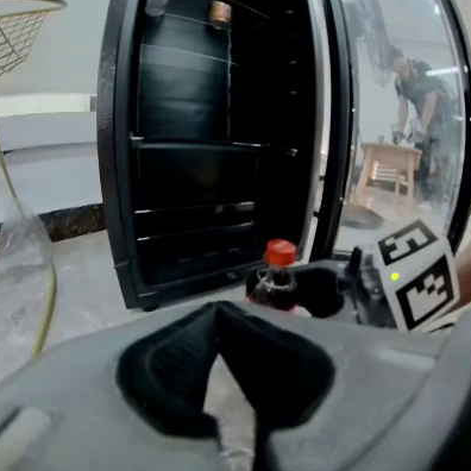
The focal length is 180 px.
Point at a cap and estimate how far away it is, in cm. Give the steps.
Position in the image: (281, 251)
Edges: (265, 252), (295, 252)
Apparent size = 295 − 265 = 30 px
Actual size ≈ 2.8 cm
Depth = focal length × actual size / apparent size = 180 × 2.8 / 30 = 16.8 cm
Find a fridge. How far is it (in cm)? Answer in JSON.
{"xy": [244, 102], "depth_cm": 47.0}
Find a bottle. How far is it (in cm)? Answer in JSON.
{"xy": [272, 289], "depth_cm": 16.1}
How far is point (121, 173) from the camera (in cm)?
18.6
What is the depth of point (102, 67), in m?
0.148
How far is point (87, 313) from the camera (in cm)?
24.8
